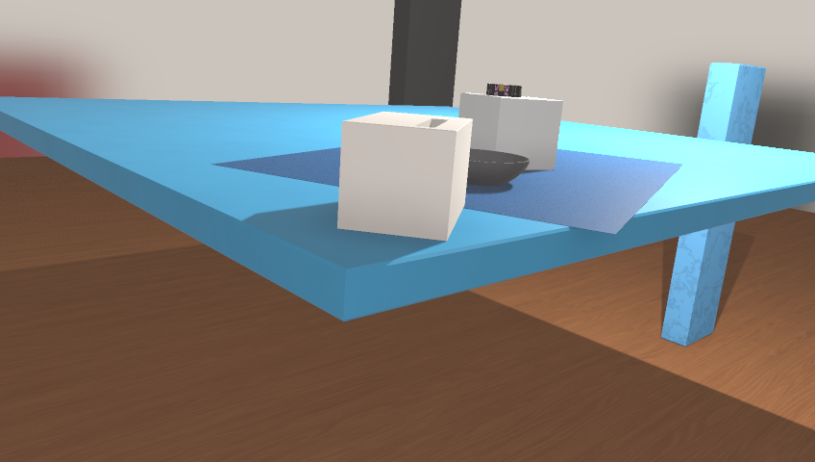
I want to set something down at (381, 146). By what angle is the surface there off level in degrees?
90
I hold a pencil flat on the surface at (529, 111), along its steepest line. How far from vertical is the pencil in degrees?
0
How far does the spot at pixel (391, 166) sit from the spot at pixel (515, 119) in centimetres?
35.0
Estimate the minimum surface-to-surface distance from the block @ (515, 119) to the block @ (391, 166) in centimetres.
20.9
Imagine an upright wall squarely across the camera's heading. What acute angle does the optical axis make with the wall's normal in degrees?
14
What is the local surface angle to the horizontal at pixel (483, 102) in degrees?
90
